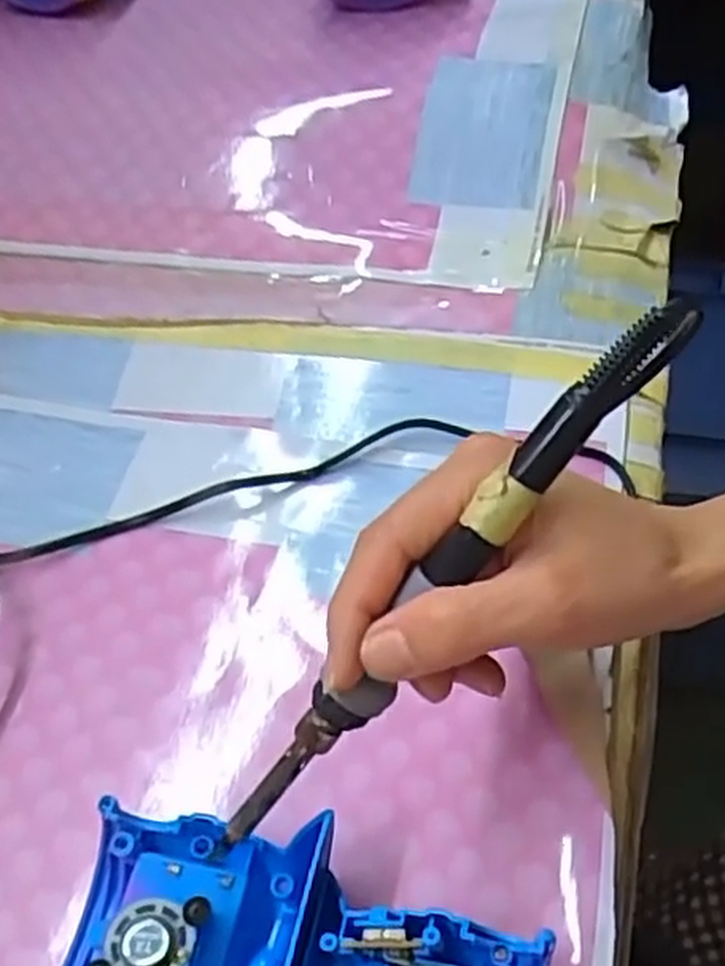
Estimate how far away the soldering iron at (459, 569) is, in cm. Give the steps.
Edge pixels: (676, 301), (227, 845)
Physical size across the line of sight ~ 20.0 cm
Size in pixels = sqrt((676 - 227)**2 + (845 - 301)**2) = 705 px
Focal length ~ 910 px
Depth = focal length * physical size / size in pixels = 910 * 20.0 / 705 = 25.8 cm
